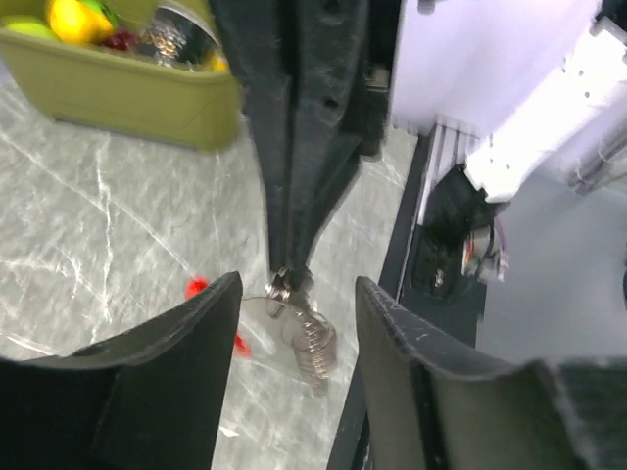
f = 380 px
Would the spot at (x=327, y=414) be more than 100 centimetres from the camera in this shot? No
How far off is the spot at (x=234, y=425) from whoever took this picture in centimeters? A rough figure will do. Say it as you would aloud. Forty-three centimetres
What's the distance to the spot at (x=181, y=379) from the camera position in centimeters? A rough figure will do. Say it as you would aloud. Eight centimetres
